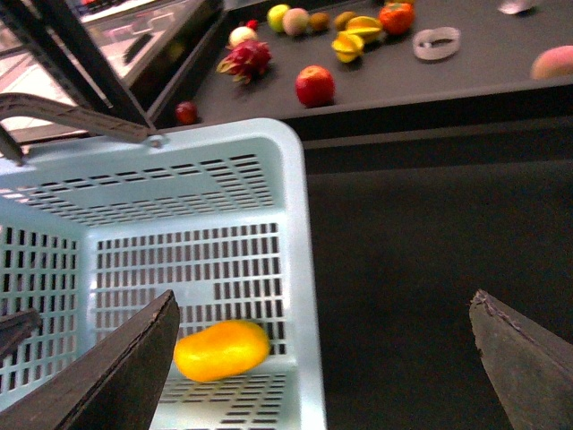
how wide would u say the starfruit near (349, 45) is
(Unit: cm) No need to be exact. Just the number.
7

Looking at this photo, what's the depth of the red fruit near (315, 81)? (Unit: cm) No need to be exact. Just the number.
82

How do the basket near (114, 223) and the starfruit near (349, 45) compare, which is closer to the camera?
basket

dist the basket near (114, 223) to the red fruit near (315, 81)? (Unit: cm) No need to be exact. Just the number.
55

